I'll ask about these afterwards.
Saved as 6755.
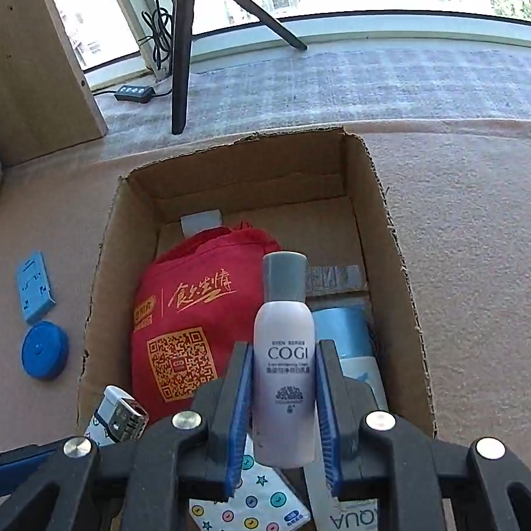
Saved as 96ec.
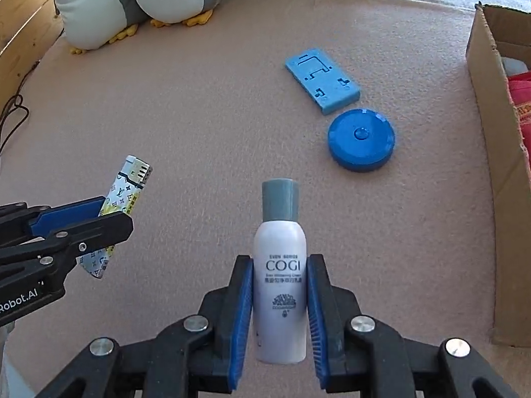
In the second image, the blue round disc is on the right.
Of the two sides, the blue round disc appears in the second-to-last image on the left.
